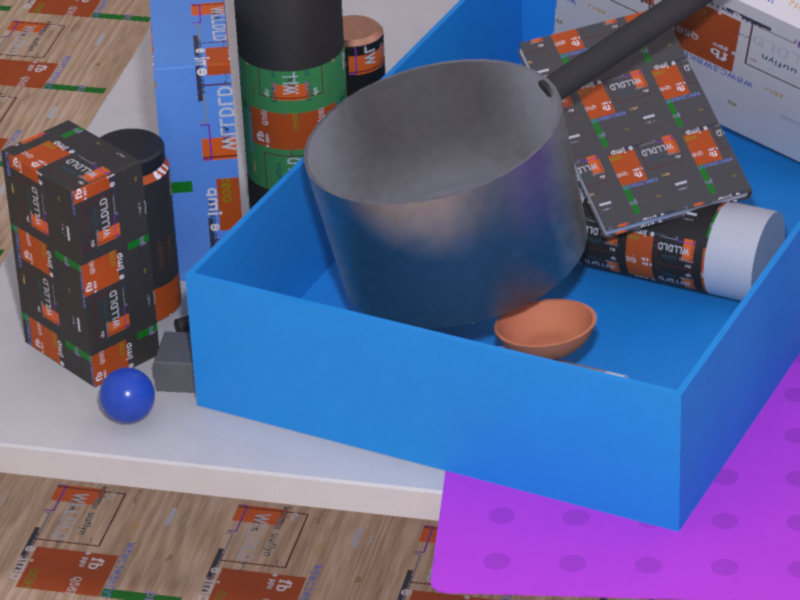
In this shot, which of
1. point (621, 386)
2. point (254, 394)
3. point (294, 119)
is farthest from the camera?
point (294, 119)

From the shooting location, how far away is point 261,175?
8.361ft

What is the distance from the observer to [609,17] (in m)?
2.57

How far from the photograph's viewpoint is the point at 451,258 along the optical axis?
2255 millimetres

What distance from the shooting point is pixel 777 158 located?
8.633 ft

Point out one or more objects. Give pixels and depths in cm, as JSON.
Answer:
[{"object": "bowl", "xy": [547, 327], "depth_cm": 233.5}, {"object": "pot", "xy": [451, 151], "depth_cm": 242.8}]

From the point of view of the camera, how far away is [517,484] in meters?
2.25

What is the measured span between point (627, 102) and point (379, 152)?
0.686 feet

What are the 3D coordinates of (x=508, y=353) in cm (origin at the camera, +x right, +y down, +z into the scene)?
(7.8, 3.8, 218.8)

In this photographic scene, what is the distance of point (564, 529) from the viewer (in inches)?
86.99

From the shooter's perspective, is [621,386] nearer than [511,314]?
Yes

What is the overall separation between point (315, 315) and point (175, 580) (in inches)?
38.47

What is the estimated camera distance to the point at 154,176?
2.39 m

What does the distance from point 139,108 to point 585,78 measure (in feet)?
1.86

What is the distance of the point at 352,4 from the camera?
114.56 inches

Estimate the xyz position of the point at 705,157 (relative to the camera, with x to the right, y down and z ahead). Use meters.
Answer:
(0.244, -0.114, 2.439)

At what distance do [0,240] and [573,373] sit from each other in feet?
5.58
